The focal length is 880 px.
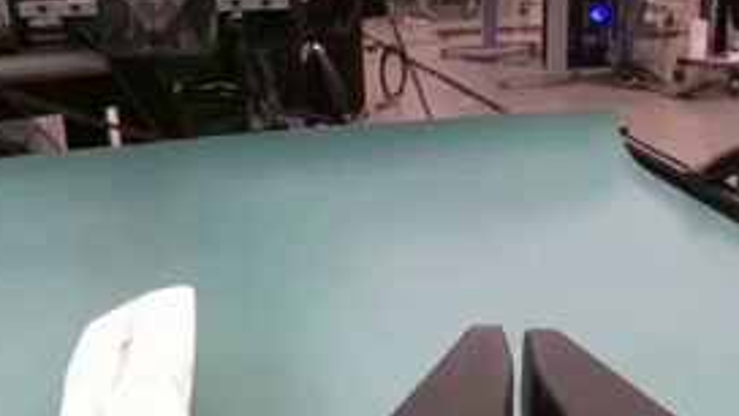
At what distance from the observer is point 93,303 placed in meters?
0.538

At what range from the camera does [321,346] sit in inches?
19.13

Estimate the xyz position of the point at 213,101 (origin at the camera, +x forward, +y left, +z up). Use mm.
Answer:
(835, 144, 99)

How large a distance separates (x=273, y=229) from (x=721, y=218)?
0.331 m

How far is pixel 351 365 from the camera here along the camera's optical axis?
1.535 ft

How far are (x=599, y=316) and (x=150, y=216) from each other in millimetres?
342

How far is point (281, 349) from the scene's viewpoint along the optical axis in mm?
484

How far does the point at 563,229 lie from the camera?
24.70 inches

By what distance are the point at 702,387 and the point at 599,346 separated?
2.33 inches

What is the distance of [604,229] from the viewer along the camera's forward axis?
0.626 m

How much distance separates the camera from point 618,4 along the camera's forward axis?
14.101 feet

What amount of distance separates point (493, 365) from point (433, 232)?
0.543m

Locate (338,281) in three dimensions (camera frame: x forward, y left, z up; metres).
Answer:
(0.561, 0.019, -0.047)

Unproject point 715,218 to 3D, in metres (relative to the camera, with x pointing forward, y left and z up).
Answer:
(0.643, -0.259, -0.008)

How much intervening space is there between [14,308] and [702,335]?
40.0cm

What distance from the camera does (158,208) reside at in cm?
68.1

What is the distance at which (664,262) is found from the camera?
57.4 cm
